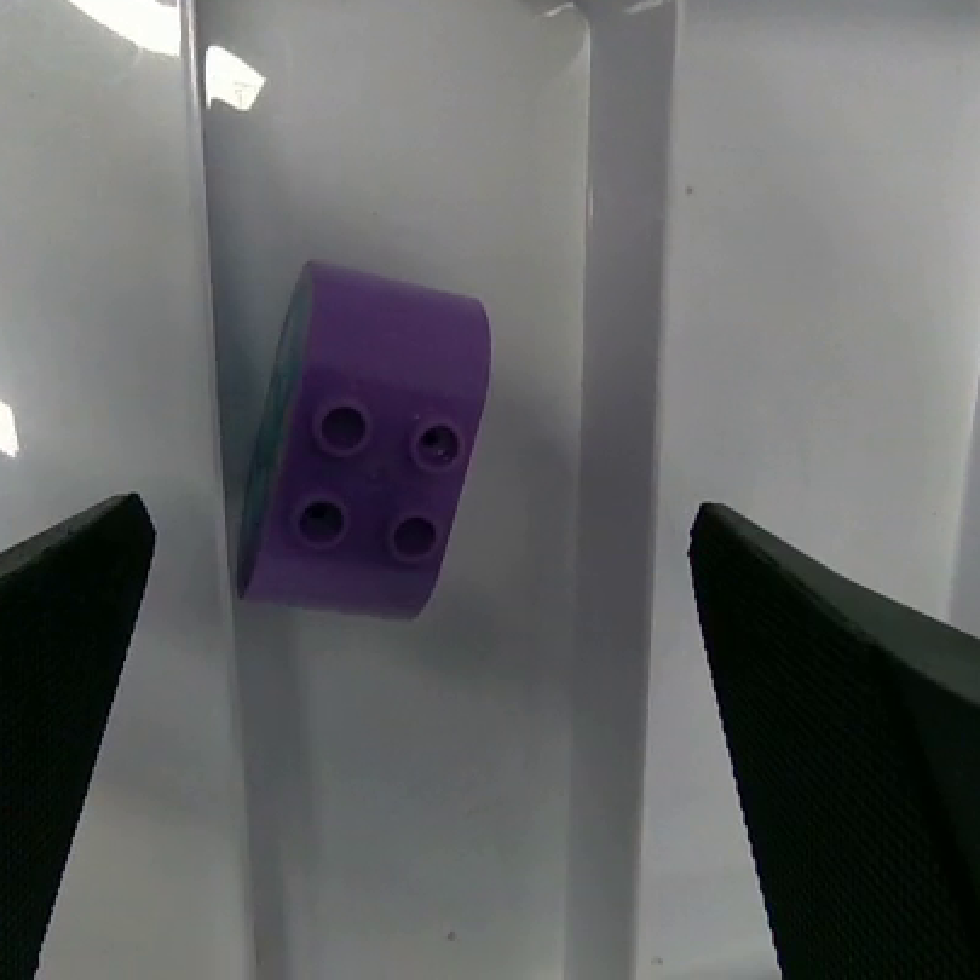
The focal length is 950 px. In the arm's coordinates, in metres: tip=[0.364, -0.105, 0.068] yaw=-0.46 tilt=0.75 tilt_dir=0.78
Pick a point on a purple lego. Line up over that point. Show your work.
Purple lego: at (366, 444)
Spot straight below the gripper: (400, 498)
Gap right in the image ≈ -0.006 m
Gap up in the image ≈ 0.010 m
Image right, in the arm's axes = (cos(yaw), sin(yaw)) = (cos(-0.46), sin(-0.46)) = (0.896, -0.444)
Image up, in the arm's axes = (-sin(yaw), cos(yaw)) = (0.444, 0.896)
Move = gap right × image right + gap up × image up = -0.006 × (0.896, -0.444) + 0.010 × (0.444, 0.896) = (-0.001, 0.012) m
New position = tip + move = (0.364, -0.105) + (-0.001, 0.012) = (0.363, -0.093) m
Length of the move = √((-0.001)² + 0.012²) = 0.012 m
Lined up already (within 0.02 m)? 0.012 < 0.02, so yes
